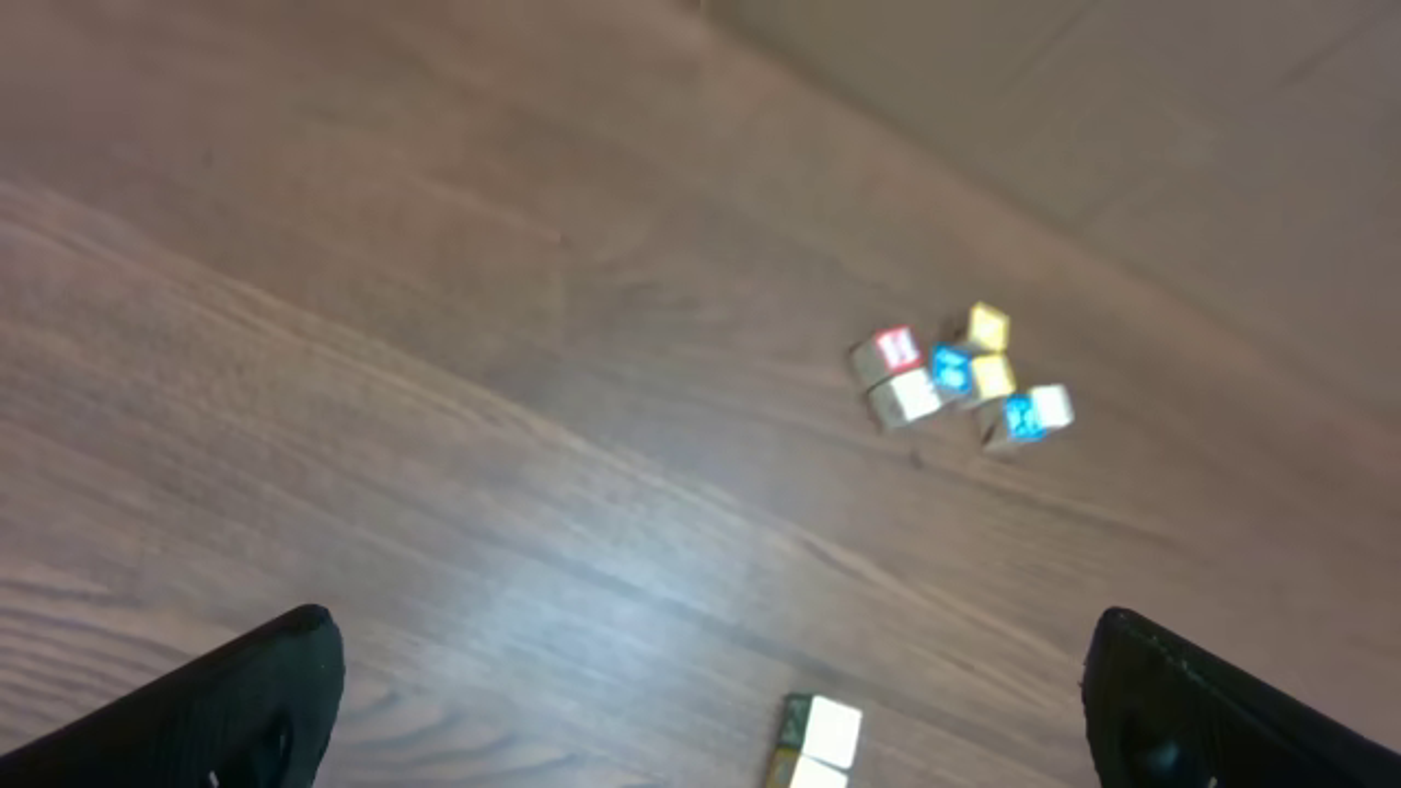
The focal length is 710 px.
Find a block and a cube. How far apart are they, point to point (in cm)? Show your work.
Block: pixel (887, 353), depth ≈ 48.6 cm
Cube: pixel (819, 732), depth ≈ 38.1 cm
Offset in the image plane ≈ 21.9 cm
Depth offset = 48.6 − 38.1 = 10.5 cm
Straight-line distance = √(offset in the image plane² + depth offset²) = √(21.9² + 10.5²) = 24.3 cm
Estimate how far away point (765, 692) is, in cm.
40.8
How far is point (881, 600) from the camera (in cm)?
45.5
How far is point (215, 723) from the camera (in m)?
0.070
